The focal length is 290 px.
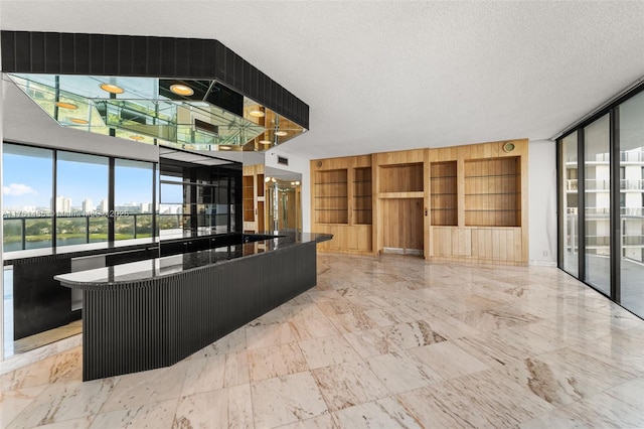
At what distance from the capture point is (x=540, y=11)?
2.13 m

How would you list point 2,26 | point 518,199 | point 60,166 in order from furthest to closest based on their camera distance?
point 518,199 → point 60,166 → point 2,26

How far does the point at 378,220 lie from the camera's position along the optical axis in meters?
7.80

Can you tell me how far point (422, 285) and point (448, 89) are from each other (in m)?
3.10

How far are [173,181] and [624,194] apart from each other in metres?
6.48

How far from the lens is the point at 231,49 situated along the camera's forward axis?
2578mm

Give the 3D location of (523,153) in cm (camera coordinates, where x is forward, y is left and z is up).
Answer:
(626, -443, 134)

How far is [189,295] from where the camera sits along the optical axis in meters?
2.59

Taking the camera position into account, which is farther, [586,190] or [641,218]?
[586,190]

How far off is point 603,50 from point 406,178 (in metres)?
5.26

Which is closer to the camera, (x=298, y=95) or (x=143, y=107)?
(x=143, y=107)

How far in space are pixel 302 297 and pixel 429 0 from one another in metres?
3.70

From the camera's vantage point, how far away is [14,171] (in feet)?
8.83

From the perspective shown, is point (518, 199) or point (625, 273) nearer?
point (625, 273)

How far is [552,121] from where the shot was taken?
4930 mm

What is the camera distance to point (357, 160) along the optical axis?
8.08m

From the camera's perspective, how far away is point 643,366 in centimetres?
236

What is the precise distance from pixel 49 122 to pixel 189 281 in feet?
9.63

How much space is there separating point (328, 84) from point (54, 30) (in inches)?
96.5

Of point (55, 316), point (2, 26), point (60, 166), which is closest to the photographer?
point (2, 26)

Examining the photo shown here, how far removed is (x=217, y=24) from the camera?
7.29ft

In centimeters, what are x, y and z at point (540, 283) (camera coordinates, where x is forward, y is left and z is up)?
(495, -380, -120)

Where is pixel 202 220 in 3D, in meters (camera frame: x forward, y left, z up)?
(5.11, 2.14, -0.10)
